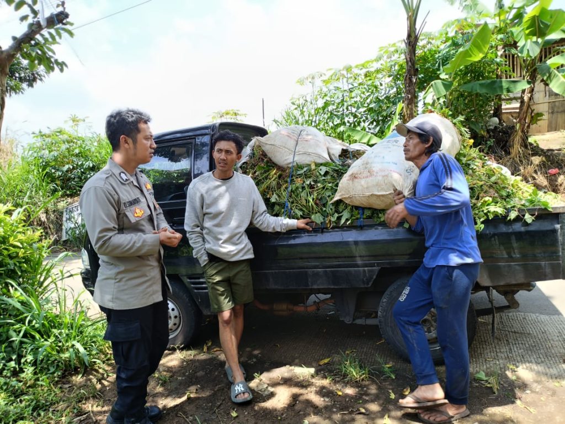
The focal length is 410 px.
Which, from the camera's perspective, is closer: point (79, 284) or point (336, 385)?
point (336, 385)

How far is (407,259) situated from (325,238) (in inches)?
25.3

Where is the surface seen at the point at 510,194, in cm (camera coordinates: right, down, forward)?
(168, -13, 304)

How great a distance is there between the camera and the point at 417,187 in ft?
8.91

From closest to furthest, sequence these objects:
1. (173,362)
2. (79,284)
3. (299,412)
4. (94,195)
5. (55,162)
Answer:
(94,195) < (299,412) < (173,362) < (79,284) < (55,162)

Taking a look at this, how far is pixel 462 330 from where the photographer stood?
8.49ft

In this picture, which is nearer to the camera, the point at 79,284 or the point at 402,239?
the point at 402,239

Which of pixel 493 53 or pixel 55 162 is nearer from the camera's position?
pixel 493 53

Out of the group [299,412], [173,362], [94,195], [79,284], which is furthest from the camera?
[79,284]

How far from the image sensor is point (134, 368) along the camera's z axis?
255 centimetres

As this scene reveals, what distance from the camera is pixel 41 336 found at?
11.9 feet

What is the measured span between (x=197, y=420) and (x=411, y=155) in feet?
7.66

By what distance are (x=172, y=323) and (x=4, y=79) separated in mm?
2604

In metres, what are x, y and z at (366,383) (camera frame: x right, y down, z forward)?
(0.64, 1.31, 3.15)

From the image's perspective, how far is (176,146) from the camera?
4.05 m

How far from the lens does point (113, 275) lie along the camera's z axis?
2.52 metres

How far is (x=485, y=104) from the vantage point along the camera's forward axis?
701 centimetres

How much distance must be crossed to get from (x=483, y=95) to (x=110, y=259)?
665cm

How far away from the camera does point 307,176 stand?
3588 mm

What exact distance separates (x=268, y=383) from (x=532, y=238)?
225 cm

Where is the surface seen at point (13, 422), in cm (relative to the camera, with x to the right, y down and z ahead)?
(-190, 148, 292)

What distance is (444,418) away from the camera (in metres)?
2.62

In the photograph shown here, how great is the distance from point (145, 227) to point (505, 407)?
266cm
